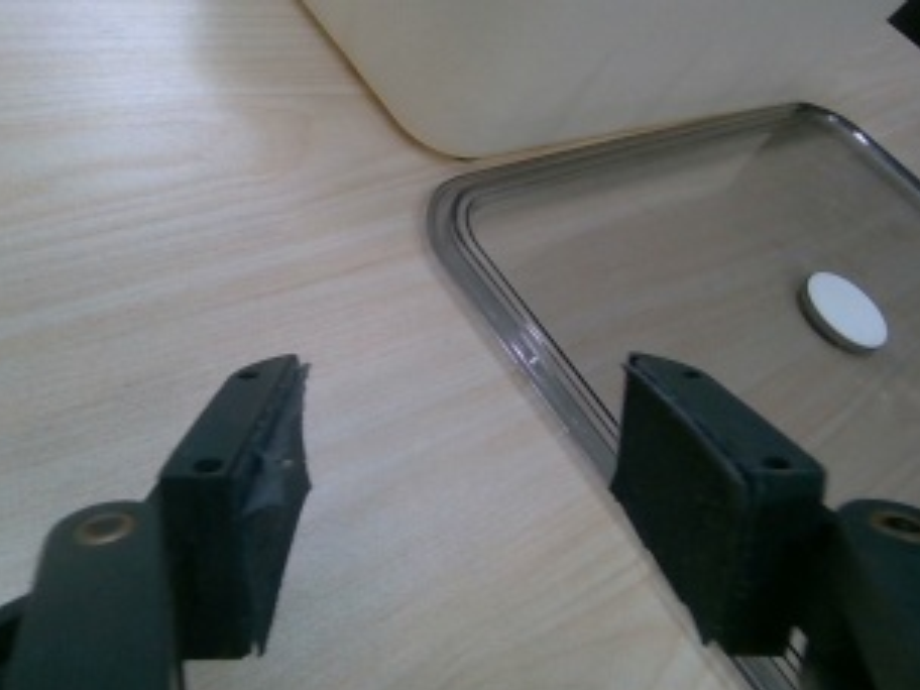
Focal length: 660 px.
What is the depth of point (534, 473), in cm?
17.1
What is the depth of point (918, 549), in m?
0.062
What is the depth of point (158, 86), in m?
0.203
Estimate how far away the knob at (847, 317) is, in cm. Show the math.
Real size ≈ 3.7 cm
Opposite edges: (806, 276), (879, 349)
Size in the image = √((879 - 806)² + (349 - 276)²) = 103 px
Depth = focal length × real size / size in the image = 660 × 3.7 / 103 = 23.7 cm
